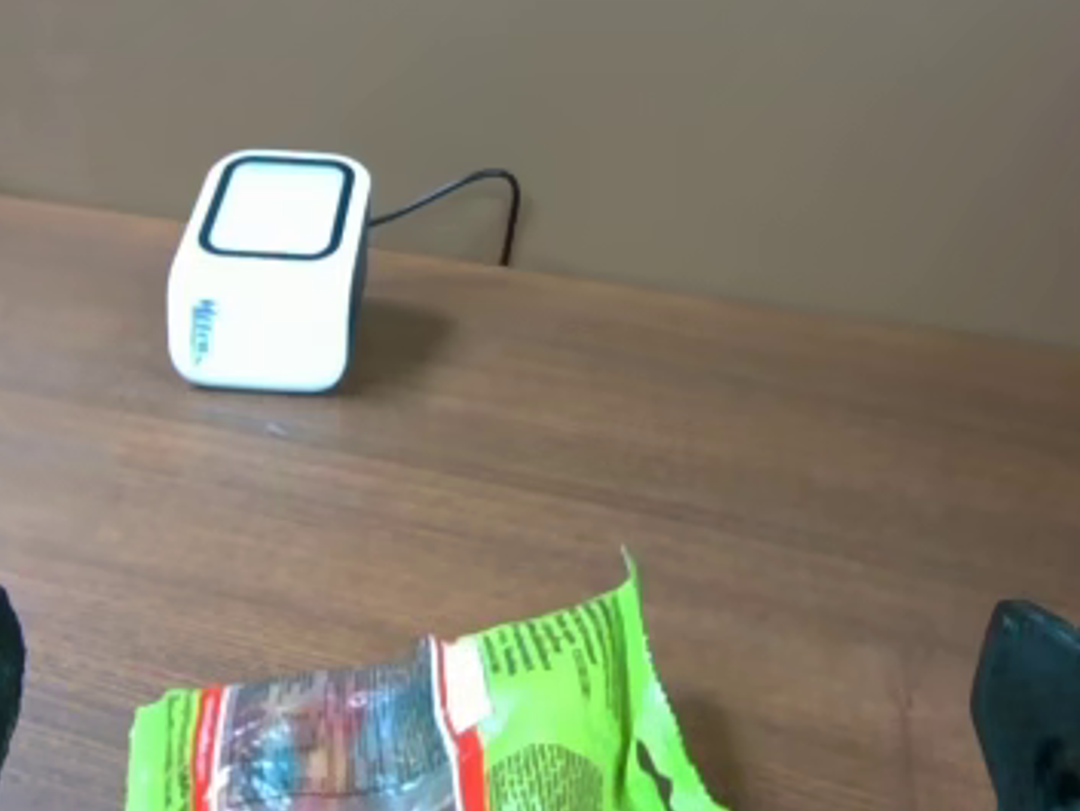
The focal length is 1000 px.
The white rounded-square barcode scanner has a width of 9.3 centimetres.
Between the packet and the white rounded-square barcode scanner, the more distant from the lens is the white rounded-square barcode scanner.
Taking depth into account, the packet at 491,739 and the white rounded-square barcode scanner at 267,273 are 27.5 centimetres apart.
